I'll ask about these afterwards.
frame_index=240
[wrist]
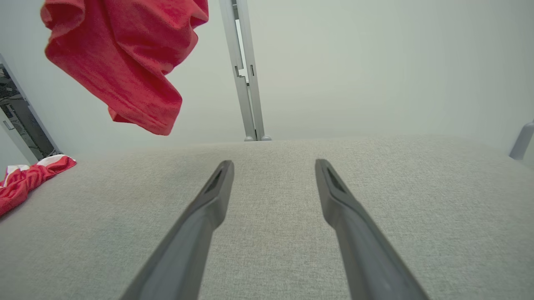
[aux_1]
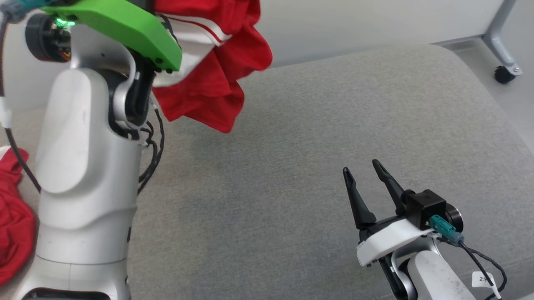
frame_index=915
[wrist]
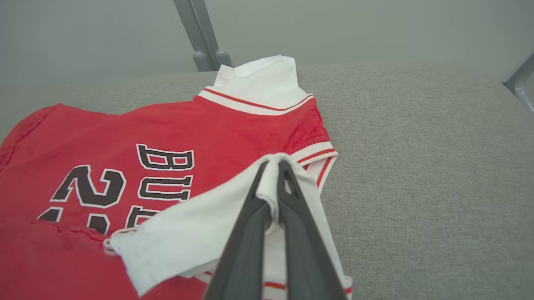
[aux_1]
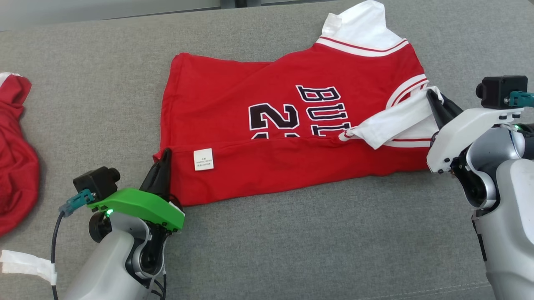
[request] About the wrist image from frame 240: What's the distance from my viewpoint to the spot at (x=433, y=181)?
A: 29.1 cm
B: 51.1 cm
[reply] A
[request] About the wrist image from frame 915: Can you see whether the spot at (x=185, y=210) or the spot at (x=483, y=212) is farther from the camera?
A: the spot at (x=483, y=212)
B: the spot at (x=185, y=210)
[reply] A
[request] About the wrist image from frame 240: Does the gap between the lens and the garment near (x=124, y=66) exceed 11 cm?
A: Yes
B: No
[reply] A
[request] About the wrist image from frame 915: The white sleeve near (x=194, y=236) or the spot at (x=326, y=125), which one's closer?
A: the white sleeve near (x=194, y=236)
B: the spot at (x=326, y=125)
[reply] A
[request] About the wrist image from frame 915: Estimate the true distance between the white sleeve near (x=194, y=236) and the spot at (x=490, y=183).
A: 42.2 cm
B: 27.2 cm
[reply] B
